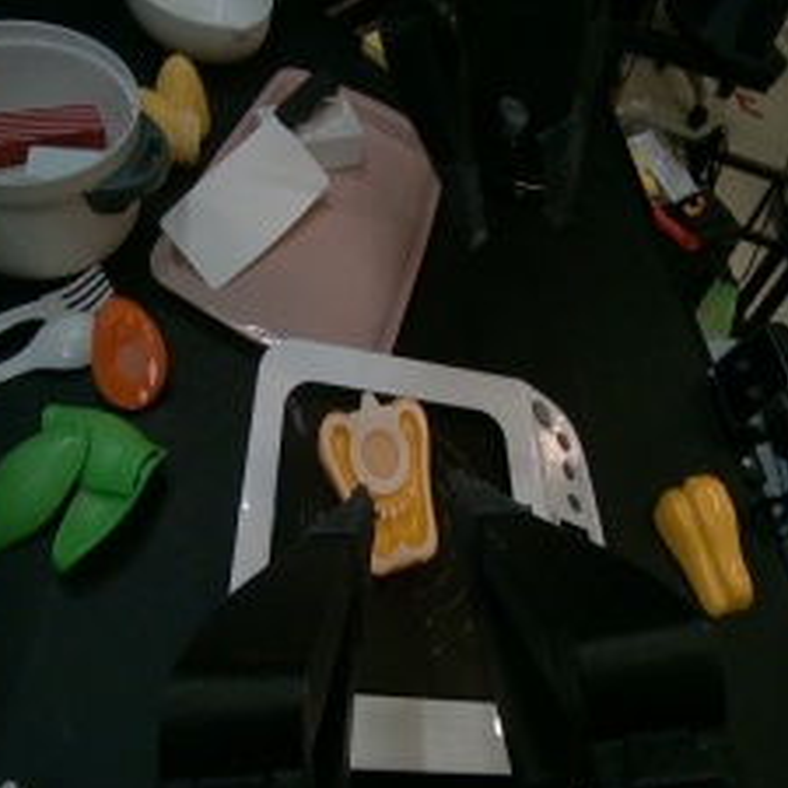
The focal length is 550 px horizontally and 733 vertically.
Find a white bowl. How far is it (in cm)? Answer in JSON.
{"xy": [197, 1], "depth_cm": 43.0}
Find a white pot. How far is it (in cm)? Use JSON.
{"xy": [29, 183], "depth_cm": 24.9}
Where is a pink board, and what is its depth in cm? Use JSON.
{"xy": [302, 264], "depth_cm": 33.8}
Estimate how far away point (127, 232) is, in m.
0.31
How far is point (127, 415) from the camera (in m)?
0.27
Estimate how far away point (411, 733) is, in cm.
20.1
